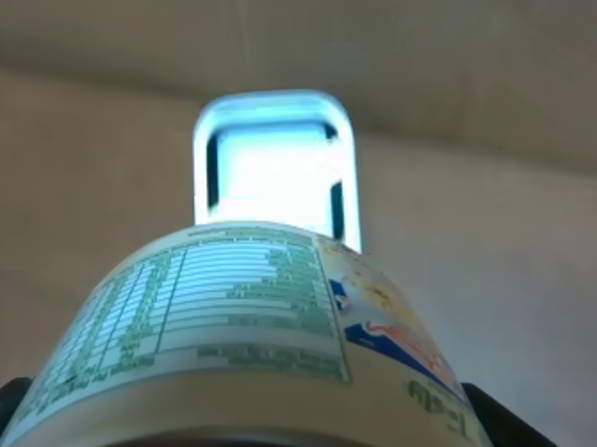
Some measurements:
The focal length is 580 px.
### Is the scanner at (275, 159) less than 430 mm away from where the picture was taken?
yes

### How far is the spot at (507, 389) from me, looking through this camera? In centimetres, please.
about 33.6 cm

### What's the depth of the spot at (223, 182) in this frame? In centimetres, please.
about 31.1 cm

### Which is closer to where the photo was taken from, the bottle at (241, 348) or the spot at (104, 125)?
the bottle at (241, 348)

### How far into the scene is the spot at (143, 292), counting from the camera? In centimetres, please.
about 8.4 cm

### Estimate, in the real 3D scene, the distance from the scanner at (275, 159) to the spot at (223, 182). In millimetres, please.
about 31 mm

